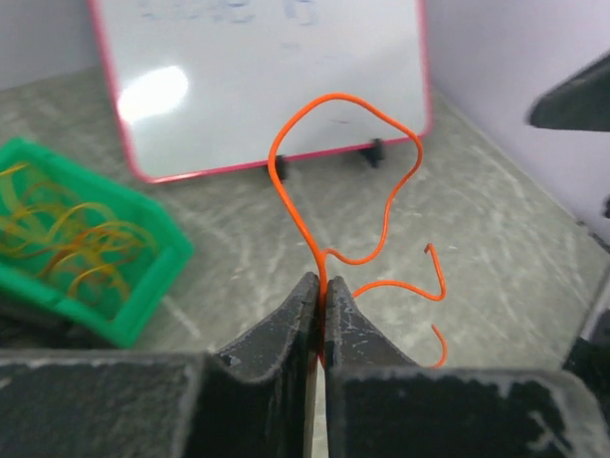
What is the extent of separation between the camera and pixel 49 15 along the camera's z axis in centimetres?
50.6

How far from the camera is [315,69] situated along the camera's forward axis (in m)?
0.554

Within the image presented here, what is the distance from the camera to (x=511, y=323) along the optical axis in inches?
21.80

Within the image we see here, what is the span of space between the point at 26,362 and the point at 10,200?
45.5 cm

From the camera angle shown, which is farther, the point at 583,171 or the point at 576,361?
the point at 583,171

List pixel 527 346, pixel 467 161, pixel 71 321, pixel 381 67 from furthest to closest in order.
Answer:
pixel 467 161
pixel 381 67
pixel 527 346
pixel 71 321

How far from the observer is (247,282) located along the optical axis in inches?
19.03

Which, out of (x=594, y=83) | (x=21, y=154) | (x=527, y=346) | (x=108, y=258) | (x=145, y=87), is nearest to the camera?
(x=594, y=83)

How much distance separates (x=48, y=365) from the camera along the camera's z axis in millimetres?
36

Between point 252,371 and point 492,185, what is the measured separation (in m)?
0.703

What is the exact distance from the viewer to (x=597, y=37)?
606 millimetres

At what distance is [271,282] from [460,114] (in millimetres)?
507

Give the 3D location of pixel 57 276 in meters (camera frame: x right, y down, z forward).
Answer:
(-0.231, 0.044, 0.422)

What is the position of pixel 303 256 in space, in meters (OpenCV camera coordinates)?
(-0.001, 0.033, 0.520)

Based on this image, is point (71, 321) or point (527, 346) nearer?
point (71, 321)

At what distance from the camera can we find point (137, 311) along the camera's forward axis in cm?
39.7

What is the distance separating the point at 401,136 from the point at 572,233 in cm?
35.0

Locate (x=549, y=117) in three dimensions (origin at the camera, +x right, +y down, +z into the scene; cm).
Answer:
(10.8, -4.9, 17.9)

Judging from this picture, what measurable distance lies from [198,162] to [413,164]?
0.329 meters

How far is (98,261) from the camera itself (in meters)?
0.430

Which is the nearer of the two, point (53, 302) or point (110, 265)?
point (53, 302)

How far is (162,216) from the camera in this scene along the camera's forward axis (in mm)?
417

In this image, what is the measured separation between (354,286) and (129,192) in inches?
10.51
